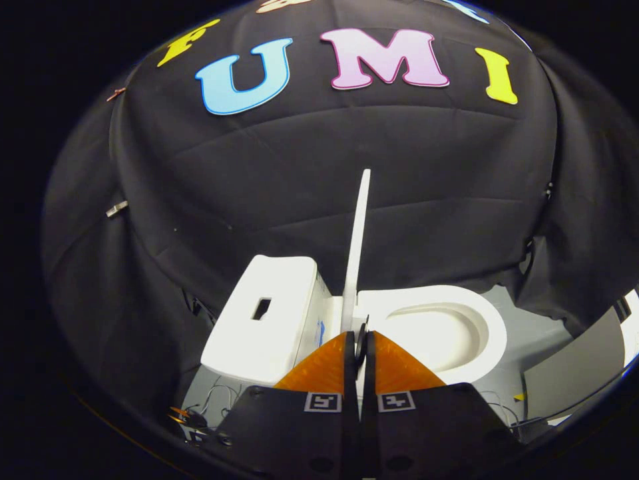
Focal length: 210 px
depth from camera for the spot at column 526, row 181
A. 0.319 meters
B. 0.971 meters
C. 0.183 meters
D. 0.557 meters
D
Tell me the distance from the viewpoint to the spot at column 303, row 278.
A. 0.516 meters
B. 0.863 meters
A
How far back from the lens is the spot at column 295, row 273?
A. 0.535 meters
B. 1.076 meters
A
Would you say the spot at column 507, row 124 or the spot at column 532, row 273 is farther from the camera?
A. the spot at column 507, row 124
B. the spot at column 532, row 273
B
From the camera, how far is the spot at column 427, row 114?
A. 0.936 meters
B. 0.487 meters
B
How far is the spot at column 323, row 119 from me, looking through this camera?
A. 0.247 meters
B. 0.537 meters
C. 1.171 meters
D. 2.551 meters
B
